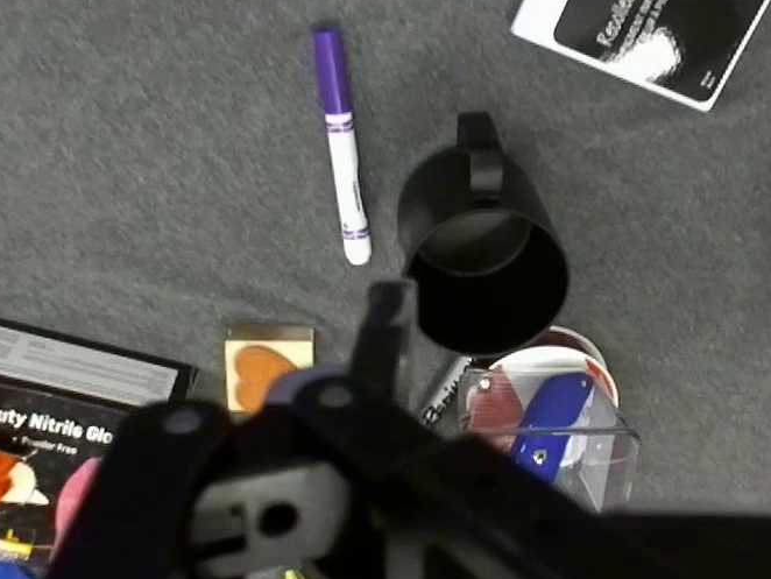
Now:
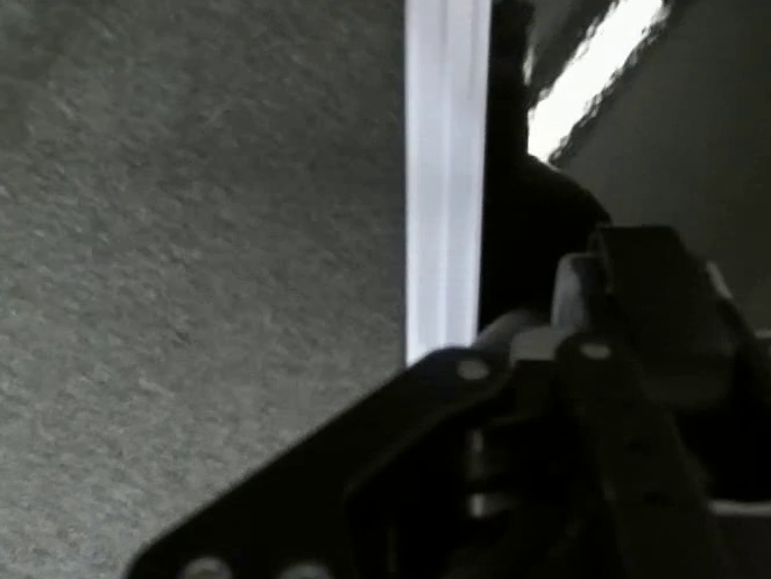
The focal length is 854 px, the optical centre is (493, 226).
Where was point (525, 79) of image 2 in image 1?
out of view
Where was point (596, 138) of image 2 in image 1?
out of view
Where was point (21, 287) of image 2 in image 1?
out of view
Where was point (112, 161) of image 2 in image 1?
out of view
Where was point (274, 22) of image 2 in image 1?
out of view
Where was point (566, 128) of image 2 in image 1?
out of view
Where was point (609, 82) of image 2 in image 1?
out of view
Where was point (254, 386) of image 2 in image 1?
out of view
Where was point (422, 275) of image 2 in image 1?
out of view
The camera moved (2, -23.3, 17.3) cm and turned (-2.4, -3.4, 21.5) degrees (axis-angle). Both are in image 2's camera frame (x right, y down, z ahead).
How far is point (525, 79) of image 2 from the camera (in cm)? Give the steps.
In image 1: out of view, so can't triangulate
Depth by eye ≈ 21.9 cm
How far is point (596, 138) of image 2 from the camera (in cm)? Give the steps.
In image 1: out of view, so can't triangulate
Depth by eye ≈ 23.1 cm
